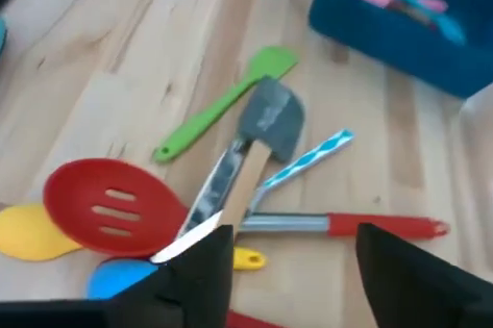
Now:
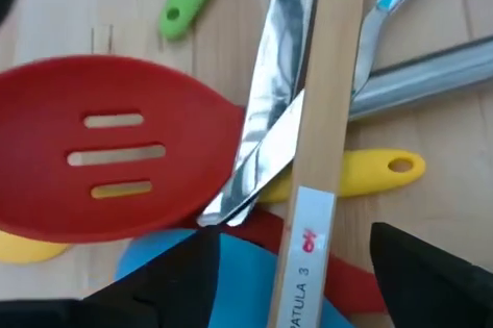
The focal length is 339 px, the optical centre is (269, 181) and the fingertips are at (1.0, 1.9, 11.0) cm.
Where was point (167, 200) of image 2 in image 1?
[137, 243]
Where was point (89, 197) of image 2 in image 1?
[99, 230]
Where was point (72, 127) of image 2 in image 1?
[100, 192]
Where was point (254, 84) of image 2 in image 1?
[200, 202]
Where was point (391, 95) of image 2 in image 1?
[260, 225]
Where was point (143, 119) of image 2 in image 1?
[135, 198]
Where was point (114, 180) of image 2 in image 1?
[112, 225]
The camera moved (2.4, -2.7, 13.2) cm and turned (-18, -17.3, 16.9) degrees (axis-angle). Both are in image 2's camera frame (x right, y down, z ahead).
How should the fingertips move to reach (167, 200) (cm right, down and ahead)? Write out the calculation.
In image 1: (137, 243)
Lens distortion: small
Corrected for the turn = (137, 243) rotated by (18, 17.3, -16.9) degrees = (253, 154)
Shift in x = 253 - 167 = 86 px
Pixels from centre = 253 - 269 = -16 px
Depth = (focal length × move right - pixels from centre × move ahead) / shift = (339 × 2.4 - (-16) × 13.2) / 86 = (813.6 - (-211.2)) / 86 = 1024.8 / 86 = 11.9 cm
Right of the camera = (x - centre x) × depth / focal length = (167 - 269) × 11.9 / 339 = -3.6 cm
Down from the camera = (y - centre y) × depth / focal length = (200 - 181) × 11.9 / 339 = 0.7 cm
From the fingertips = (right, down, depth) - fingertips = (-3.6, 0.7, 11.9) - (1.0, 1.9, 11.0) = (-4.6, -1.2, 0.9) cm
Is that point where the fingertips would close? maybe
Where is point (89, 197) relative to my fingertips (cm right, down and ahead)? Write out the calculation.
In image 1: (99, 230)
Lens distortion: small
Corrected for the turn = (99, 230) rotated by (18, 17.3, -16.9) degrees = (218, 152)
Shift in x = 218 - 89 = 129 px
Pixels from centre = 218 - 269 = -51 px
Depth = (focal length × move right - pixels from centre × move ahead) / shift = (339 × 2.4 - (-51) × 13.2) / 129 = (813.6 - (-673.2)) / 129 = 1486.8 / 129 = 11.5 cm
Right of the camera = (x - centre x) × depth / focal length = (89 - 269) × 11.5 / 339 = -6.1 cm
Down from the camera = (y - centre y) × depth / focal length = (197 - 181) × 11.5 / 339 = 0.5 cm
From the fingertips = (right, down, depth) - fingertips = (-6.1, 0.5, 11.5) - (1.0, 1.9, 11.0) = (-7.1, -1.4, 0.5) cm
Is that point where the fingertips would close? no
